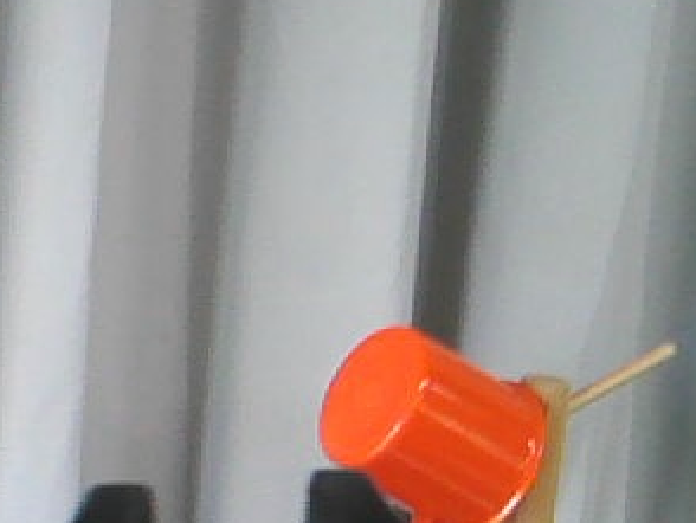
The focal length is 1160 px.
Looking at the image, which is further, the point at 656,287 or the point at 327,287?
the point at 656,287

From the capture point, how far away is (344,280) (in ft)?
2.026

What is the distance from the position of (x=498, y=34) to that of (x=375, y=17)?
75 mm

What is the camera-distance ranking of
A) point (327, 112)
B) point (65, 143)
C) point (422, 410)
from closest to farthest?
point (422, 410), point (65, 143), point (327, 112)

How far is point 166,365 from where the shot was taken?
63.8 centimetres

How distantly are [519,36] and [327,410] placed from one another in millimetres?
248

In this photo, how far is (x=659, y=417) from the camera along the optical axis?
2.387 feet

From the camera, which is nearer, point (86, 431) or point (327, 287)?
point (86, 431)

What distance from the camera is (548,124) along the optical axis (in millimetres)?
637

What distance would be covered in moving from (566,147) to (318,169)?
0.139 meters

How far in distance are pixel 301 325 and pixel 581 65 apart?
20.3 cm

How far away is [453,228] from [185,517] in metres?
0.228

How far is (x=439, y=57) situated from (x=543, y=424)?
8.70 inches

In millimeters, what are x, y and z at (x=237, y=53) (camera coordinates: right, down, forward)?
(-57, -108, 596)

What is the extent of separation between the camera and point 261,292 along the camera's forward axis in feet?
2.040

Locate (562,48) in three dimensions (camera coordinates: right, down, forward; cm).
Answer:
(11.3, -11.3, 62.8)

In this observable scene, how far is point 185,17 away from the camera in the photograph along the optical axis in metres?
0.591

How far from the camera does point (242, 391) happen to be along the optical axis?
24.92 inches

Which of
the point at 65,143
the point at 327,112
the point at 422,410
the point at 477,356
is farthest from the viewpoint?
the point at 477,356

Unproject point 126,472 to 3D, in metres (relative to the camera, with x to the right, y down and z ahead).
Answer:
(-0.122, 0.116, 0.634)

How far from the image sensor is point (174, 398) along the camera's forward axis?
64.8 centimetres

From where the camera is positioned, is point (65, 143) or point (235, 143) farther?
point (235, 143)

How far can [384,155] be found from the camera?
603 mm
